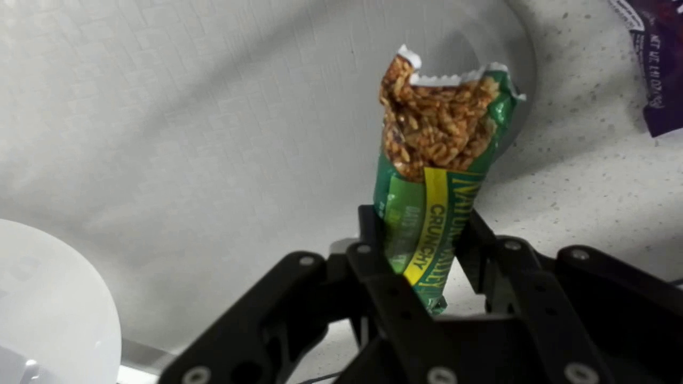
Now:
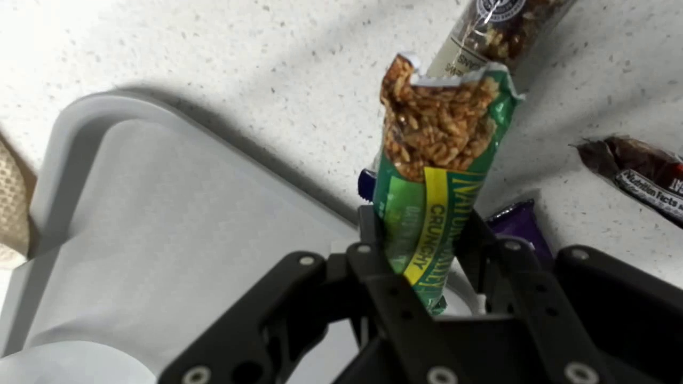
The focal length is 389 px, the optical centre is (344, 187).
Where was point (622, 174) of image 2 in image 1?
out of view
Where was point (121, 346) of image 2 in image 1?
[32, 222]
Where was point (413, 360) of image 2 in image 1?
on the gripper
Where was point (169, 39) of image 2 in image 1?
out of view
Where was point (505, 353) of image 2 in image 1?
on the gripper
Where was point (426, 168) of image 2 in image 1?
moved
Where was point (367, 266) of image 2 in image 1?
on the gripper
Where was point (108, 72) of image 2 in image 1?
out of view
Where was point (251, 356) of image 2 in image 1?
on the gripper
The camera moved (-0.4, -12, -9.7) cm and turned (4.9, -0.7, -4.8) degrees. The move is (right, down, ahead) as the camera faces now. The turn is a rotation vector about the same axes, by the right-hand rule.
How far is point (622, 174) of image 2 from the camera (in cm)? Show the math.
In image 1: out of view, so can't triangulate
Estimated depth: about 18.0 cm
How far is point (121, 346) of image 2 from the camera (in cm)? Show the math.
In image 1: (32, 222)
Lens distortion: small
Corrected for the turn = (32, 222) rotated by (-4.9, 0.7, 4.8) degrees = (34, 229)
Parallax in y = 229 - 346 = -117 px
Pixels from centre = 229 - 187 = 42 px
Depth = (focal length * move down - pixels from centre * move ahead) / parallax = (389 * (-12) - 42 * (-9.7)) / (-117) = (-4668 - (-407.4)) / (-117) = -4260.6 / (-117) = 36.4 cm
